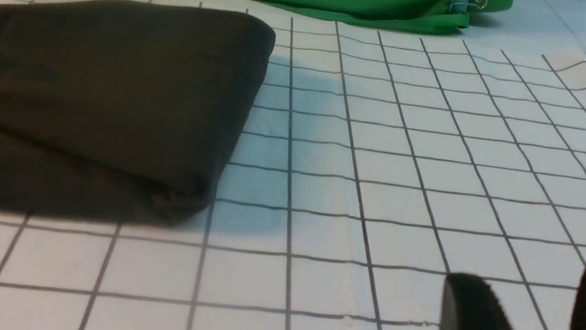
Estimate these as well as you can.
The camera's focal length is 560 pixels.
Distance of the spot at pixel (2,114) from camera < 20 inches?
yep
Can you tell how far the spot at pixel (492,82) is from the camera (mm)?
564 millimetres
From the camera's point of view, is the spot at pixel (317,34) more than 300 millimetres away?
yep
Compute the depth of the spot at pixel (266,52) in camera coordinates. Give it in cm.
44.8 centimetres
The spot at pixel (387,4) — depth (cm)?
63.4 centimetres
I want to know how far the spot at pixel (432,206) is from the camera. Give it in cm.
38.4 centimetres
